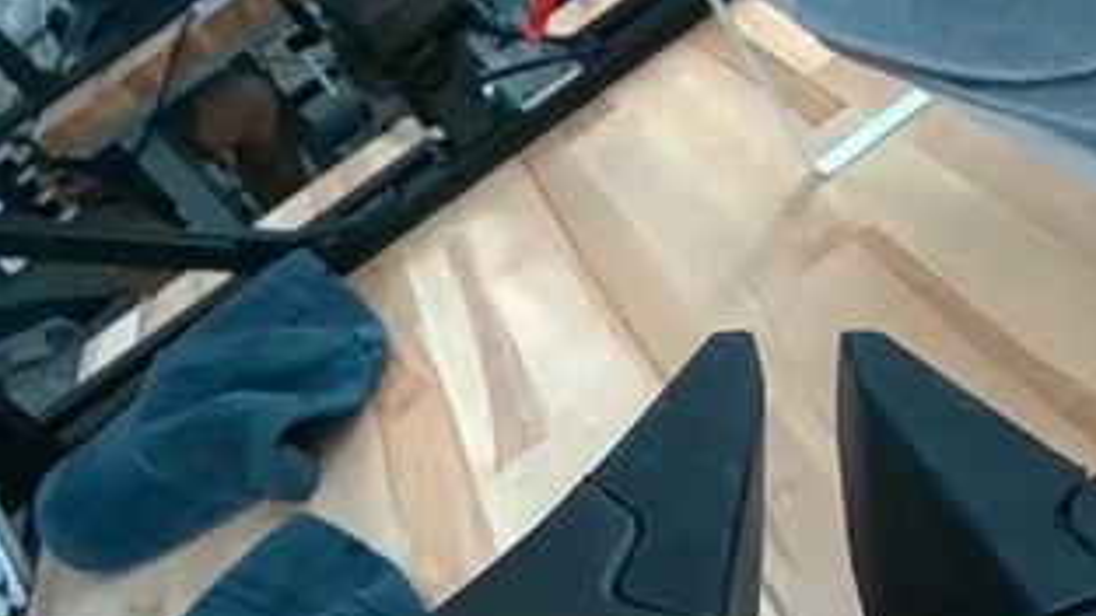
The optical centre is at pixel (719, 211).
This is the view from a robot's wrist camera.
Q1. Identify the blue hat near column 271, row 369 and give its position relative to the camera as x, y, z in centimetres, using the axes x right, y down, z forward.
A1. (-25.1, 9.5, 65.2)

